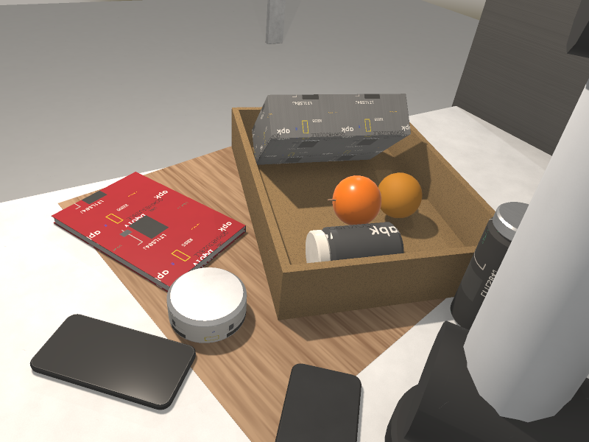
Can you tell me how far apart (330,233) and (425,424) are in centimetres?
25.4

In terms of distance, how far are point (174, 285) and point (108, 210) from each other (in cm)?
19.6

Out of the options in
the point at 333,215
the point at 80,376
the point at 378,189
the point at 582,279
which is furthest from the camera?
the point at 333,215

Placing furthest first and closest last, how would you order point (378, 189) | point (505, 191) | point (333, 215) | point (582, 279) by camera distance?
point (505, 191)
point (333, 215)
point (378, 189)
point (582, 279)

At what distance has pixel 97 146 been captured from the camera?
219.2cm

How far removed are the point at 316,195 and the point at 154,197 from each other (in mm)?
244

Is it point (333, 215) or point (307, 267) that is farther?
point (333, 215)

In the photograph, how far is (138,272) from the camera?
1.780 feet

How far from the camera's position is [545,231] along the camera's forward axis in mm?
254

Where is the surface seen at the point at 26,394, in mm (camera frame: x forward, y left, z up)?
(413, 246, -159)

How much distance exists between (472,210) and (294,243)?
9.78 inches

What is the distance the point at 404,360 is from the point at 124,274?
0.338m

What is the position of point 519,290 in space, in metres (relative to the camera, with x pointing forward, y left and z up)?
(0.272, -0.136, -0.042)

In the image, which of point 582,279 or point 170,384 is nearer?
point 582,279

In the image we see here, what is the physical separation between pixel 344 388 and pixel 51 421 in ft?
0.874

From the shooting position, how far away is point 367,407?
0.433 m

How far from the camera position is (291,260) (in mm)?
582

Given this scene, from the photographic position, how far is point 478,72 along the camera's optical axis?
987mm

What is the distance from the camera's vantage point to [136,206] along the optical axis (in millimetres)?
626

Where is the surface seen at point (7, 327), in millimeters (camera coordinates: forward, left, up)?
(467, 298, -111)

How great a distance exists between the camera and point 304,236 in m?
0.622

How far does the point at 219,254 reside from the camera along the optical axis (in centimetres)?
58.3
